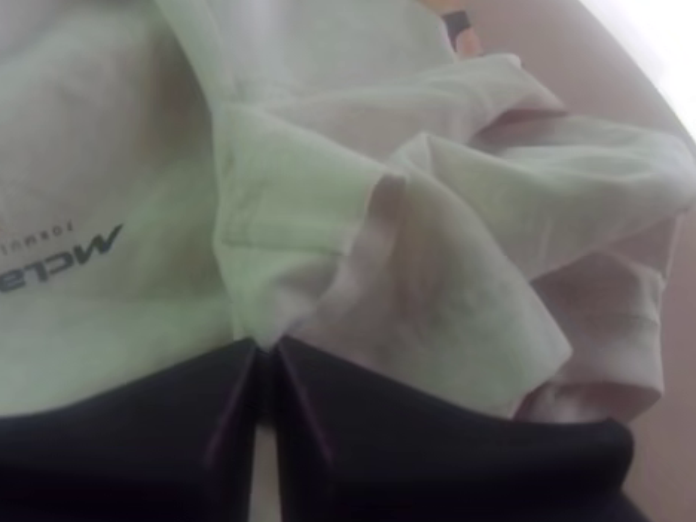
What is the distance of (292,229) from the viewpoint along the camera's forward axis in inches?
4.80

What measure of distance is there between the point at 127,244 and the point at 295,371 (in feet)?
0.356

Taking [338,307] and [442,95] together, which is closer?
[338,307]

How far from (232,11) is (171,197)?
7.6 cm

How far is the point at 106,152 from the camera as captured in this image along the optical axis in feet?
0.543

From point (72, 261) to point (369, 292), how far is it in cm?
9.9

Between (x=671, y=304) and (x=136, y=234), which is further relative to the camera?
(x=671, y=304)

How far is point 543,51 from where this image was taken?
0.289 m

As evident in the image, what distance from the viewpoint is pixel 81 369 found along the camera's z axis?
0.427 ft

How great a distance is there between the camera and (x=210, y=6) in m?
0.175

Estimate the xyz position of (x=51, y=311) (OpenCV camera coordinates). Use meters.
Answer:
(-0.093, 0.018, 0.142)

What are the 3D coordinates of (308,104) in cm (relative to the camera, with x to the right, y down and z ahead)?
(-1.1, -4.7, 15.0)

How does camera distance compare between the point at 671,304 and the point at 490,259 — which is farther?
the point at 671,304

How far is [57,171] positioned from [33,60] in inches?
2.04

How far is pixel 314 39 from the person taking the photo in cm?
18.6

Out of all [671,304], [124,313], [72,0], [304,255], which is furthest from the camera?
[671,304]

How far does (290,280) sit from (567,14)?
1.086 ft

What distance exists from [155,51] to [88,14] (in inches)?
1.65

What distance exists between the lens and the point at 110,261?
0.514ft

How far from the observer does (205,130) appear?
0.187m

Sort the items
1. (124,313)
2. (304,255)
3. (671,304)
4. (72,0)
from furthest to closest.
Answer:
(671,304), (72,0), (124,313), (304,255)

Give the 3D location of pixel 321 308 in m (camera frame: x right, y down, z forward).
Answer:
(-0.006, 0.011, 0.121)

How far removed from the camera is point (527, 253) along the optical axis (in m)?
0.138
